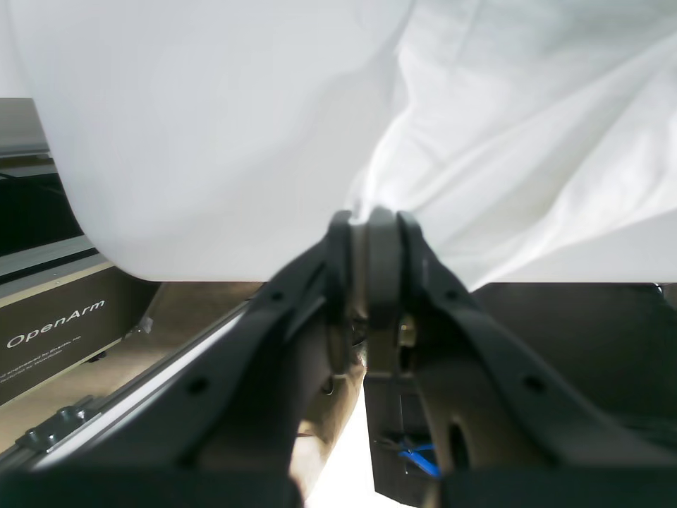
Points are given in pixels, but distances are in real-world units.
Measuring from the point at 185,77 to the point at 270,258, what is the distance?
8.8cm

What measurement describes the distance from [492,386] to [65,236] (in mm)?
1137

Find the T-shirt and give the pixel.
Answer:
(547,162)

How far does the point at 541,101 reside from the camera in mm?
119

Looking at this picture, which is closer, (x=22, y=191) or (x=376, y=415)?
(x=376, y=415)

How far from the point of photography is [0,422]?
42.99 inches

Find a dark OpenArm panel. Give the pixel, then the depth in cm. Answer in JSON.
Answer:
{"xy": [17, 354], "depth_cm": 95.3}

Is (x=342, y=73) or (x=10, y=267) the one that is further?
(x=10, y=267)

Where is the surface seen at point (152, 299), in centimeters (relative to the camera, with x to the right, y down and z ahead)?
(-61.3, 15.2, 132.9)

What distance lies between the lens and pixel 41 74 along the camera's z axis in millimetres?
206

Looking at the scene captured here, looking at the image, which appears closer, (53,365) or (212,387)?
(212,387)

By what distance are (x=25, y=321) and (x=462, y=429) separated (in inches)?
43.78

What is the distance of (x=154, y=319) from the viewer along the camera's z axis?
141.1 centimetres

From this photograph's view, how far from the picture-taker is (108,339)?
125.0 centimetres

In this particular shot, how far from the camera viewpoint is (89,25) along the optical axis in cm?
18.5

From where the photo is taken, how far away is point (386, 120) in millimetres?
147

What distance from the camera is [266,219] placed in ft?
0.606

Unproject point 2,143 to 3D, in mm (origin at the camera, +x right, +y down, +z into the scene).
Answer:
(-836, -276, 1022)

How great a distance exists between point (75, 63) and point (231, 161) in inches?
3.70
